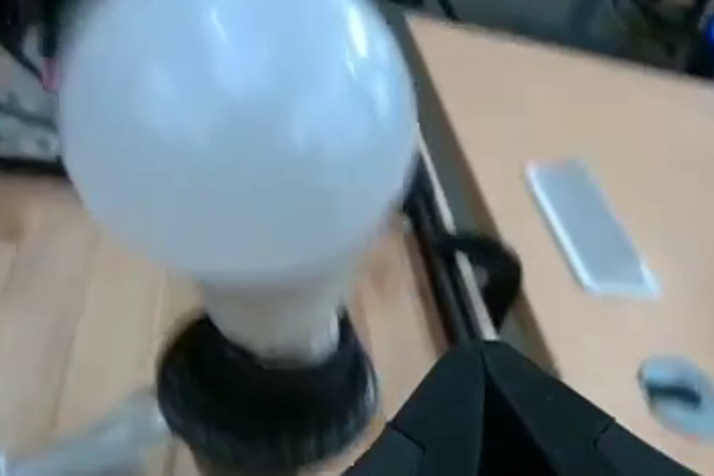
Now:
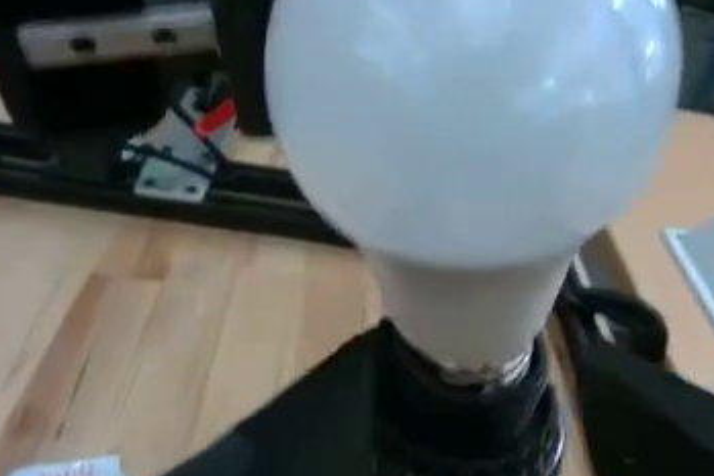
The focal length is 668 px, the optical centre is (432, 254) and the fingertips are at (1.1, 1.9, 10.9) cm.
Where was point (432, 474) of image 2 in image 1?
[254, 441]
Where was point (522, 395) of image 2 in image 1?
[334, 360]
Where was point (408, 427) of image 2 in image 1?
[229, 404]
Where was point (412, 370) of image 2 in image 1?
[230, 355]
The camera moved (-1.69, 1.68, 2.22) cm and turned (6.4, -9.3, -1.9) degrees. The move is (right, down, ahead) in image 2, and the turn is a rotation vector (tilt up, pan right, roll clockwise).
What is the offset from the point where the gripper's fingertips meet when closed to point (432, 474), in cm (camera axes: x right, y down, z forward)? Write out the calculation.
Match in image 1: (254, 441)
Lens distortion: small
Corrected for the turn = (254, 441) rotated by (-6.4, 9.3, 1.9) degrees = (355, 513)
Shift in x = 355 - 432 = -77 px
Pixels from centre = 355 - 432 = -77 px
Depth = (focal length * move right - pixels from centre * move ahead) / shift = (668 * (-1.69) - (-77) * 2.22) / (-77) = (-1128.92 - (-170.94)) / (-77) = -957.98 / (-77) = 12.4 cm
Right of the camera = (x - centre x) * depth / focal length = (432 - 432) * 12.4 / 668 = 0.0 cm
Down from the camera = (y - centre y) * depth / focal length = (474 - 254) * 12.4 / 668 = 4.1 cm
From the fingertips = (right, down, depth) - fingertips = (0.0, 4.1, 12.4) - (1.1, 1.9, 10.9) = (-1.1, 2.2, 1.5) cm
Between the fingers? no
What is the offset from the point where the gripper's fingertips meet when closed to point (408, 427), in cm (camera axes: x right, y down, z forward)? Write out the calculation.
Match in image 1: (229, 404)
Lens distortion: small
Corrected for the turn = (229, 404) rotated by (-6.4, 9.3, 1.9) degrees = (333, 473)
Shift in x = 333 - 408 = -75 px
Pixels from centre = 333 - 432 = -99 px
Depth = (focal length * move right - pixels from centre * move ahead) / shift = (668 * (-1.69) - (-99) * 2.22) / (-75) = (-1128.92 - (-219.78)) / (-75) = -909.14 / (-75) = 12.1 cm
Right of the camera = (x - centre x) * depth / focal length = (408 - 432) * 12.1 / 668 = -0.4 cm
Down from the camera = (y - centre y) * depth / focal length = (427 - 254) * 12.1 / 668 = 3.1 cm
From the fingertips = (right, down, depth) - fingertips = (-0.4, 3.1, 12.1) - (1.1, 1.9, 10.9) = (-1.5, 1.2, 1.2) cm
Between the fingers? maybe
